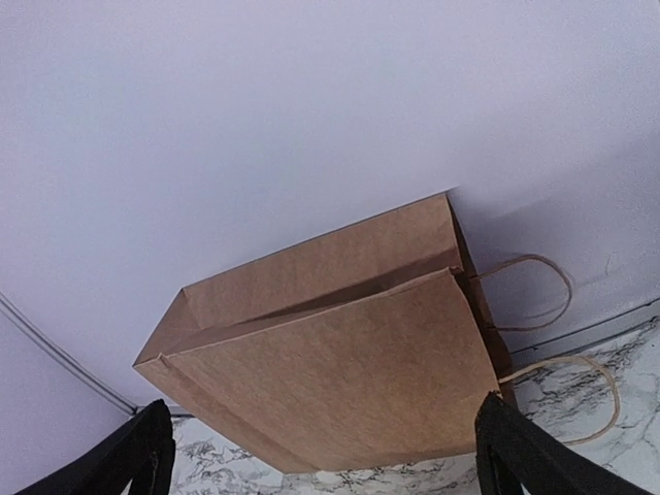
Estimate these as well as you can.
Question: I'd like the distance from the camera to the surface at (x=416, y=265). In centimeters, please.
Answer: ~22.6 cm

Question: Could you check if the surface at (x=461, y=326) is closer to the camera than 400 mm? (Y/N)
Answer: Y

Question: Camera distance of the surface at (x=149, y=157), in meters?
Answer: ~0.300 m

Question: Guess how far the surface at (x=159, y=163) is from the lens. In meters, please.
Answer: ~0.302 m

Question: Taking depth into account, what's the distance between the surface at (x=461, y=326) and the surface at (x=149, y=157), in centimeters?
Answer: ~29.4 cm

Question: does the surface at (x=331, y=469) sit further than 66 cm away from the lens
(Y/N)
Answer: N

